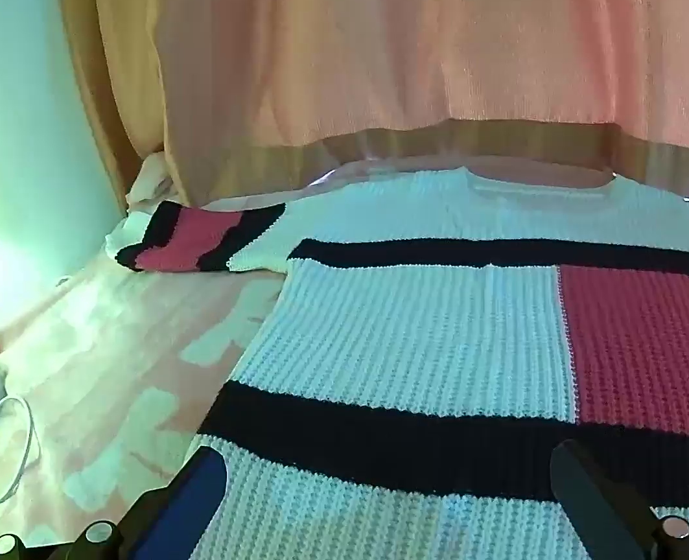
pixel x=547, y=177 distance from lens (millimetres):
467
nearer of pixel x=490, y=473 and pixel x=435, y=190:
pixel x=490, y=473
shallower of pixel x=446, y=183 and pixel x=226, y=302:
pixel x=226, y=302
